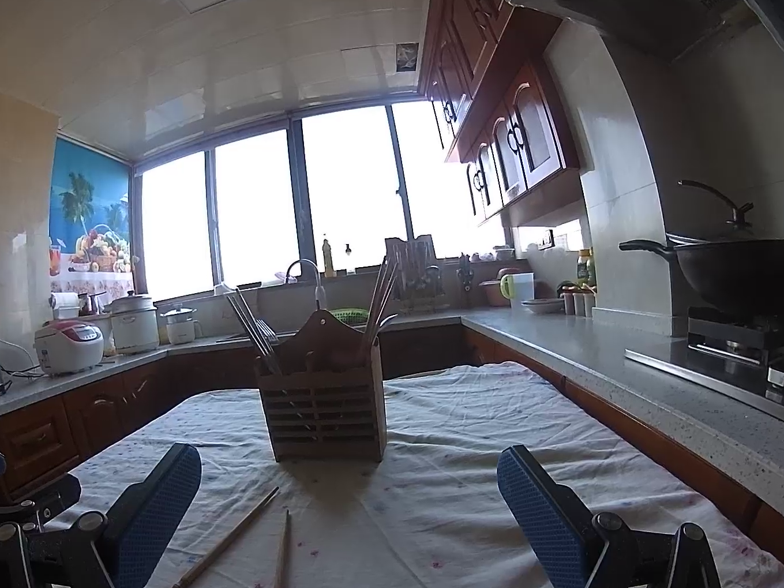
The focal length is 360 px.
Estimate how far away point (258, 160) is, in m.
2.104
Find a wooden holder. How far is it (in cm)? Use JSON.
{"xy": [318, 414], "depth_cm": 41.4}
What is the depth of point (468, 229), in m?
2.000
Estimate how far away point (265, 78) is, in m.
1.569
